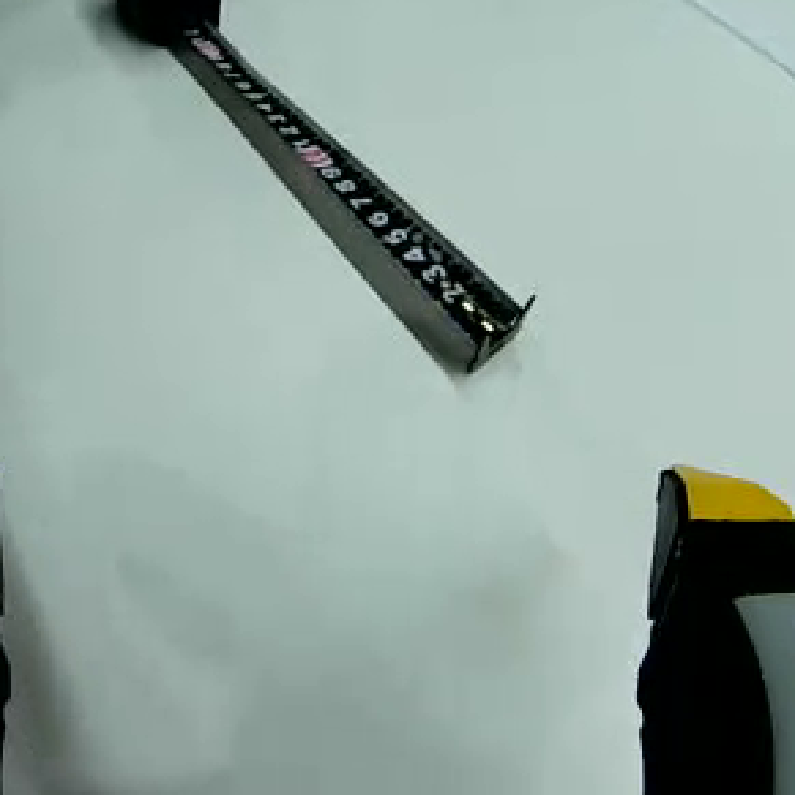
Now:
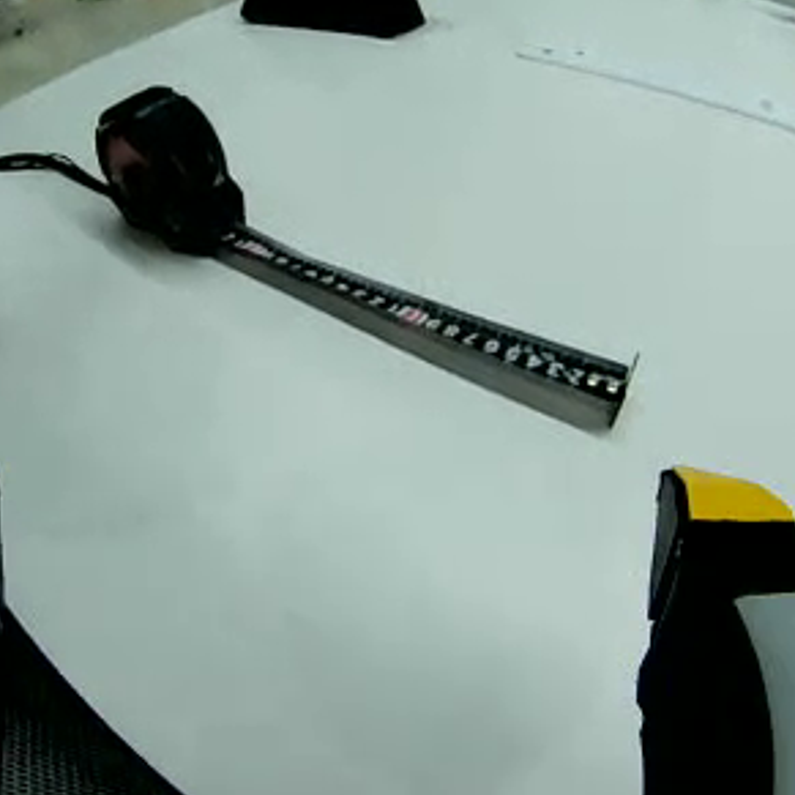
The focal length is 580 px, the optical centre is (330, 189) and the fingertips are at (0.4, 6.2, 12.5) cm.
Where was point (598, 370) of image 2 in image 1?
[482, 296]
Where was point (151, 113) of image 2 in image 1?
out of view
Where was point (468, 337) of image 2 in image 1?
[359, 200]
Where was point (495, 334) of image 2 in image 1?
[390, 208]
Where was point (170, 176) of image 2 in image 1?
out of view
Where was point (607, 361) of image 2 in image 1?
[499, 291]
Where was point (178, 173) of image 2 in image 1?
out of view
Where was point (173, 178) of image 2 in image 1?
out of view
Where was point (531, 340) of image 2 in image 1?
[425, 229]
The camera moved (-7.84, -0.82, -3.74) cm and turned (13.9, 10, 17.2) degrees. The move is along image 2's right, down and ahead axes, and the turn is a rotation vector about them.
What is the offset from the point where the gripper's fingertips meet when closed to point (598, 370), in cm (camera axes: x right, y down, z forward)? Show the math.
Match in image 1: (482, 296)
Lens distortion: too large to triangulate
Depth ≈ 21.4 cm
Right of the camera ≈ 11.1 cm
Down from the camera ≈ 7.5 cm
From the fingertips = (right, down, depth) − fingertips = (11.1, 7.5, 21.4) − (0.4, 6.2, 12.5) = (10.7, 1.3, 8.9) cm
Would the fingertips close on that exact spot? no
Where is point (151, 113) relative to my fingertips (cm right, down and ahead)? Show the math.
Match in image 1: out of view, so can't triangulate
Depth ≈ 29.9 cm
Right of the camera ≈ -9.6 cm
Down from the camera ≈ -4.1 cm
From the fingertips = (right, down, depth) − fingertips = (-9.6, -4.1, 29.9) − (0.4, 6.2, 12.5) = (-10.0, -10.3, 17.4) cm
Would the fingertips close on that exact spot? no
